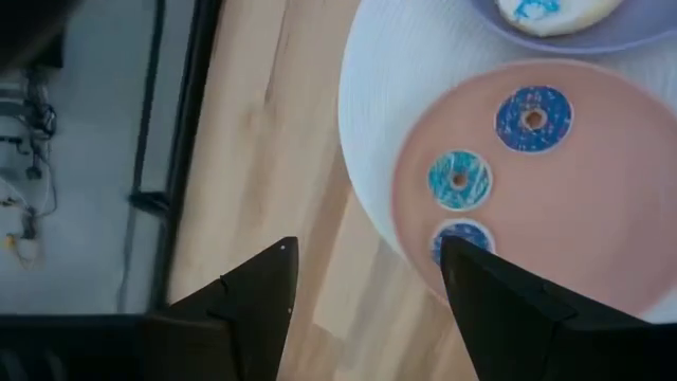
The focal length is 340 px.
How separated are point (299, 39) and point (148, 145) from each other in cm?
26.4

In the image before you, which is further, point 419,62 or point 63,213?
point 63,213

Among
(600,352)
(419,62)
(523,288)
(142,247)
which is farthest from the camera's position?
(142,247)

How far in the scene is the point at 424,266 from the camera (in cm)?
27.8

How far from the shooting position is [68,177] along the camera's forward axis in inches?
25.88

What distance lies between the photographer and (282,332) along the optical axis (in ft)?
0.296

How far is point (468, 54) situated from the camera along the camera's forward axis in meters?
0.266

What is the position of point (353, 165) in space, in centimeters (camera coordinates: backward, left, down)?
(-32.3, -1.2, -2.7)

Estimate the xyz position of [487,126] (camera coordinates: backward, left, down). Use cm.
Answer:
(-25.8, -11.0, -5.1)

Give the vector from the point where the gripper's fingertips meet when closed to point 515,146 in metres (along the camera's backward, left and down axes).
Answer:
(-0.139, -0.117, -0.054)

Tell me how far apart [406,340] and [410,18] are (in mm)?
284

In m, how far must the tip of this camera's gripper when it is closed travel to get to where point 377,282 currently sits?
0.227

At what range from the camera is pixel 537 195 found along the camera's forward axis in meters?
0.250

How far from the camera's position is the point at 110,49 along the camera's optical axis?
544mm

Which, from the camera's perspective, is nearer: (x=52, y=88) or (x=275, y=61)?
(x=275, y=61)

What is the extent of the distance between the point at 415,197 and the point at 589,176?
0.122 meters

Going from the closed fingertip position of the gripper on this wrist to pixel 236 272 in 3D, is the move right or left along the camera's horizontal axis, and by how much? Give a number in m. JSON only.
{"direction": "left", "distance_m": 0.034}

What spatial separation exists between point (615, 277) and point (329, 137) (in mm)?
249

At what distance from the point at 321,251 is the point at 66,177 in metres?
0.609

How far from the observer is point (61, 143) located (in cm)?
65.4

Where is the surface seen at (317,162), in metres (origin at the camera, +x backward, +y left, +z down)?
(-0.344, 0.023, -0.032)

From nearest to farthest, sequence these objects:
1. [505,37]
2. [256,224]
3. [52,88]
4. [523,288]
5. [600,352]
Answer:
[600,352] < [523,288] < [505,37] < [256,224] < [52,88]

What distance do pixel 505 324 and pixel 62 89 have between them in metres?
0.812

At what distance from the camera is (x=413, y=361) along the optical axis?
31.8 cm

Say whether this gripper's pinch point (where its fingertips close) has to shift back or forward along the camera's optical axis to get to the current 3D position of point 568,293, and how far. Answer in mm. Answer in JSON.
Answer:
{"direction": "back", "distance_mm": 42}

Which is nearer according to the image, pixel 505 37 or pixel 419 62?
pixel 505 37

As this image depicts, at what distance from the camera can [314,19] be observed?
0.329m
